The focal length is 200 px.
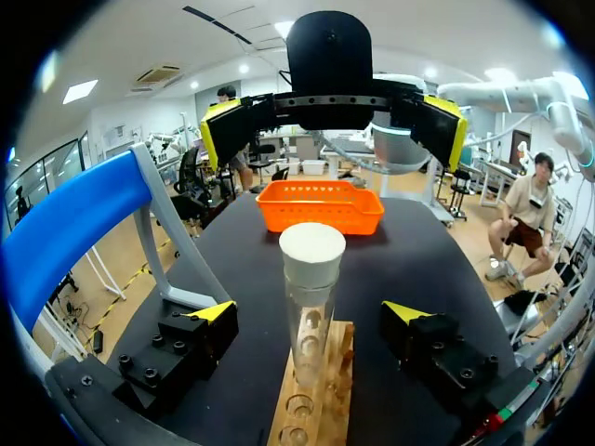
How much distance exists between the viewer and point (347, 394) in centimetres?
16.2

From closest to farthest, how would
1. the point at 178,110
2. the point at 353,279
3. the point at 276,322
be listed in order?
the point at 276,322
the point at 353,279
the point at 178,110

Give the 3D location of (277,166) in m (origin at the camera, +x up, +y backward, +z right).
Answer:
(1.239, -3.550, -0.552)

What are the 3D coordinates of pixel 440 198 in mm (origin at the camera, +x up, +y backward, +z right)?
(554, -2643, 2163)

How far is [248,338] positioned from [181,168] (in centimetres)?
137.4

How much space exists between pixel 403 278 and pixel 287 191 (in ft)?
1.26

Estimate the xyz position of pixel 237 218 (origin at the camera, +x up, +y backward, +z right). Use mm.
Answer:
(40, -554, -203)

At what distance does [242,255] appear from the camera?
1.345ft

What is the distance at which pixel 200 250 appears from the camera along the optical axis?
0.43 m

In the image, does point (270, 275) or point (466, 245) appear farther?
point (466, 245)

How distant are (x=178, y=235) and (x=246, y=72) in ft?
17.74

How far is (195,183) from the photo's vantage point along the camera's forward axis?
149.3cm

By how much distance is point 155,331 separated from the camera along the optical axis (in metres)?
0.23

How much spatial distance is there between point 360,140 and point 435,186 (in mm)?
1968

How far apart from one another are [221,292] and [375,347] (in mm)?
232

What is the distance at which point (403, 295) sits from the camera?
300 millimetres

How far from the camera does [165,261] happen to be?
156.5 centimetres

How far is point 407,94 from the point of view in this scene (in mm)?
110

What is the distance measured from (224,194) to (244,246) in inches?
94.85

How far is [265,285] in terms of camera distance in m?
0.34

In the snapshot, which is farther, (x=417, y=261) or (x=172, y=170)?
(x=172, y=170)

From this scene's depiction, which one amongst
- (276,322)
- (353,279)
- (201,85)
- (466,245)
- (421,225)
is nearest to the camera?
(276,322)

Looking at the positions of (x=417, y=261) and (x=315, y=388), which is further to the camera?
(x=417, y=261)
